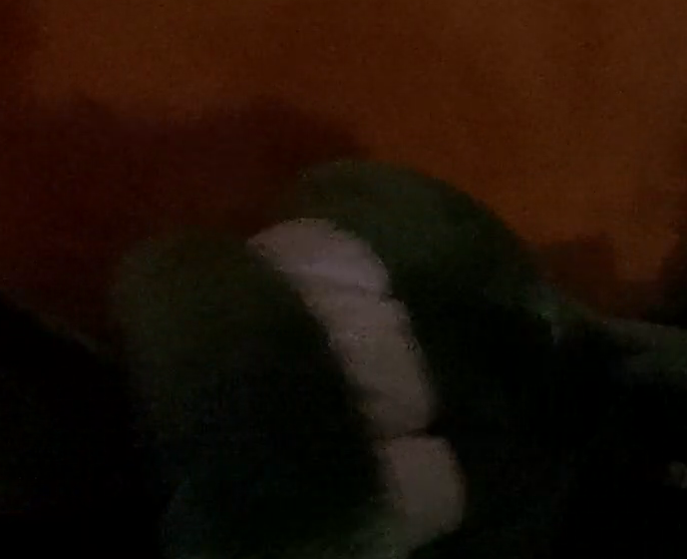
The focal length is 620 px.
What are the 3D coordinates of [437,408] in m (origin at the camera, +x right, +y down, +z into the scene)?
(0.017, 0.025, 0.114)

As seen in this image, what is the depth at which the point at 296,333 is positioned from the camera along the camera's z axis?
10.6 cm

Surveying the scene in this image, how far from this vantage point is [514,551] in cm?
11.7

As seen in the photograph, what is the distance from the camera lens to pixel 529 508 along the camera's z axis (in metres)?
0.121

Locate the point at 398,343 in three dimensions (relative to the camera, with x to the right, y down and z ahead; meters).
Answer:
(0.010, 0.012, 0.113)

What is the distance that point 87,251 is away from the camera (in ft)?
0.529

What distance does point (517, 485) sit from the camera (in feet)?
0.396

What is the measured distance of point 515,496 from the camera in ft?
0.393

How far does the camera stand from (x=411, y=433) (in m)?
0.110

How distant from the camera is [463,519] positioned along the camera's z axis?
11.2 cm

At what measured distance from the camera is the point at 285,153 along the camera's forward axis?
0.543 feet

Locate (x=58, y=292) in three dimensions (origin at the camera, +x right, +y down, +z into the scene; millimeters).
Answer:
(-81, 6, 161)
